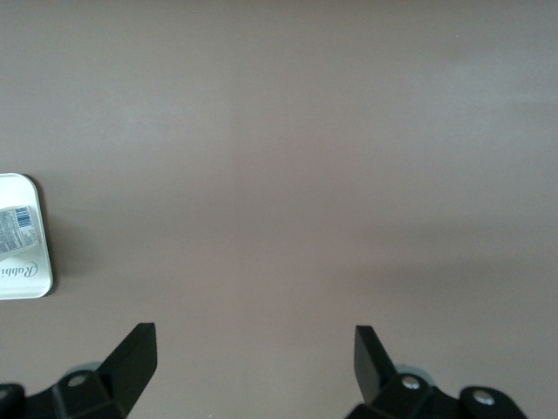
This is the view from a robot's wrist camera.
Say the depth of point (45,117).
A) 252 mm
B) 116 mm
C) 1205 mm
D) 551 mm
D
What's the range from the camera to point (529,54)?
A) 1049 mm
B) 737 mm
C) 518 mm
C
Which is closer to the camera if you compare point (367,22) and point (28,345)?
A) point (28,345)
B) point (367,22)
B
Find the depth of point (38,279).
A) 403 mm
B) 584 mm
B
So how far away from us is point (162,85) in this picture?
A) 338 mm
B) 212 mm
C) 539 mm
C
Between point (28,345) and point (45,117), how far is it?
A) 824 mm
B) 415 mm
B
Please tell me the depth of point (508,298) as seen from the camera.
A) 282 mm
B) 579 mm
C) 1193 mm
B
